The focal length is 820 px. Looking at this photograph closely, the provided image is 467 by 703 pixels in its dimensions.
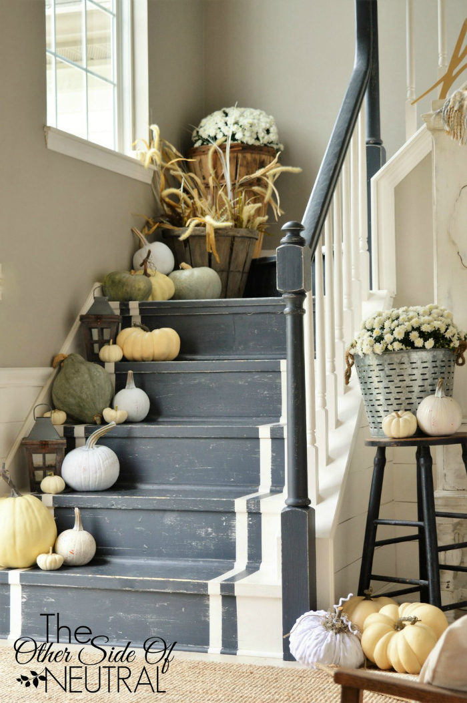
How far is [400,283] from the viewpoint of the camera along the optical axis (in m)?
3.28

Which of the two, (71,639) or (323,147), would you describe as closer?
(71,639)

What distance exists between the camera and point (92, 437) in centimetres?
289

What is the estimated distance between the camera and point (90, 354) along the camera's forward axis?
3449mm

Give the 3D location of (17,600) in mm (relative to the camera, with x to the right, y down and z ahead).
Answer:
(-682, 784, 2584)

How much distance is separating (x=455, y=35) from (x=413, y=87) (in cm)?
89

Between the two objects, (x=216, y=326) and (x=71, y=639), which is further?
(x=216, y=326)

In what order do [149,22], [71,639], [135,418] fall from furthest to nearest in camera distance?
[149,22] > [135,418] > [71,639]

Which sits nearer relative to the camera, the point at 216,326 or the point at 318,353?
the point at 318,353

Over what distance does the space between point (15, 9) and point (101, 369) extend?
1.45 meters

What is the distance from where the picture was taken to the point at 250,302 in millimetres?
3371

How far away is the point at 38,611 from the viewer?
8.40 ft

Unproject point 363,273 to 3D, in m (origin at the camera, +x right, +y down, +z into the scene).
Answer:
(0.51, -0.31, 3.21)

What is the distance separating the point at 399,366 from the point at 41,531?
125 centimetres

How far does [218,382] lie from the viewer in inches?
124

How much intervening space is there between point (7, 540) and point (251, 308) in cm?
136

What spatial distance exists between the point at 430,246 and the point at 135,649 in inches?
73.0

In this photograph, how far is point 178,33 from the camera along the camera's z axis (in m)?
4.55

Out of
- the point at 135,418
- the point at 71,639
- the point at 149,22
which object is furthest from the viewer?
the point at 149,22

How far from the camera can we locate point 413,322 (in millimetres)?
2562

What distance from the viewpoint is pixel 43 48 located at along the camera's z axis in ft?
11.1

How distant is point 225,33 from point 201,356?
2.34 m

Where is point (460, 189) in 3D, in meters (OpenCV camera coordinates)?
(0.81, -0.58, 2.92)
